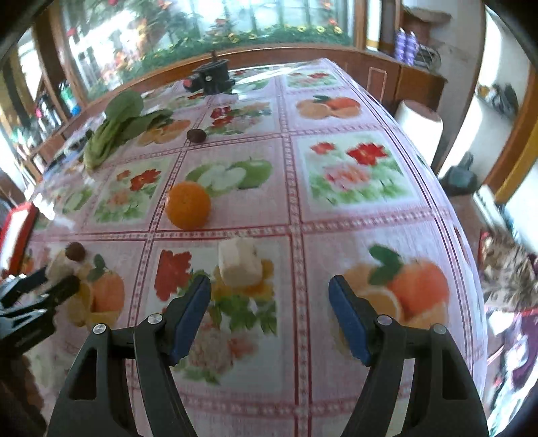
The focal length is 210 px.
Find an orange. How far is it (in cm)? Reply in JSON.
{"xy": [188, 204], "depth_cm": 14.0}
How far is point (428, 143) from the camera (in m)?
0.758
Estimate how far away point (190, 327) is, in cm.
8.1
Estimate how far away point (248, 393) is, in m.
0.091
